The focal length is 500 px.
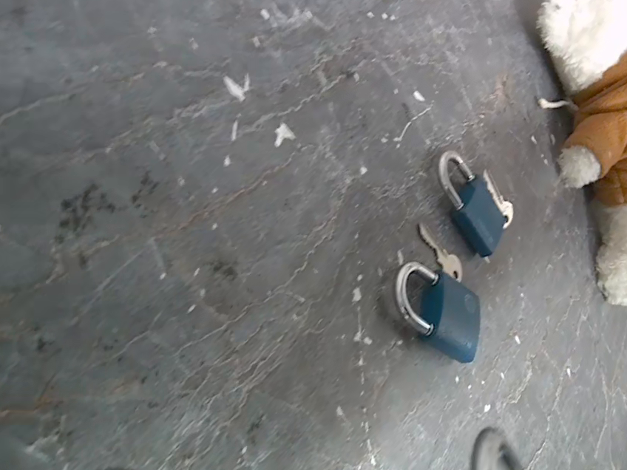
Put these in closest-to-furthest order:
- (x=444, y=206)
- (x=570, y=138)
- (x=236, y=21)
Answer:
(x=236, y=21) < (x=444, y=206) < (x=570, y=138)

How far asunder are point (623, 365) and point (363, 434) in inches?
13.96

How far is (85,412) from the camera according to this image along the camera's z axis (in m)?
0.159

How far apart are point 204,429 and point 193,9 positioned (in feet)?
0.474

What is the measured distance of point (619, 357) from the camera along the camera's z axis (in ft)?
1.405

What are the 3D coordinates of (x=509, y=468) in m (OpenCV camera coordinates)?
(0.115, 0.130, 0.273)

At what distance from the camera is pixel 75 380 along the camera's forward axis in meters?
0.159

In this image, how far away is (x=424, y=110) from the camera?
0.299 m

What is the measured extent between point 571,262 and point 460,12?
0.714 ft

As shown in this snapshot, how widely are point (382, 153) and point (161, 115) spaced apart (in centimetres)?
11.1

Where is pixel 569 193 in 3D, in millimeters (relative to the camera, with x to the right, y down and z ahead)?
(243, -39, 432)

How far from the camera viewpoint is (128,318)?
171 mm

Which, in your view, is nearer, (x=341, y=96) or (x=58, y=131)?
(x=58, y=131)

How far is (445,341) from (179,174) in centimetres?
13.9

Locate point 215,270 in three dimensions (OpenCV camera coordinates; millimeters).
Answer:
(-31, 12, 191)

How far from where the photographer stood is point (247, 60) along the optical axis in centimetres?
22.2

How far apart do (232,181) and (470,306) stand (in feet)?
0.450

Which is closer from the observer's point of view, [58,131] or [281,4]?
[58,131]

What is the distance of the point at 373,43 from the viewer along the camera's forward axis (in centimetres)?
28.1

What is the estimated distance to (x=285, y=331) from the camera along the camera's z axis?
0.202 metres

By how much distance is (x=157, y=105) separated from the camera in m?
0.194

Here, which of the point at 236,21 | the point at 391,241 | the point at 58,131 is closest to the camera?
the point at 58,131

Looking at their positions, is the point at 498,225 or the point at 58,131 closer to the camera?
the point at 58,131
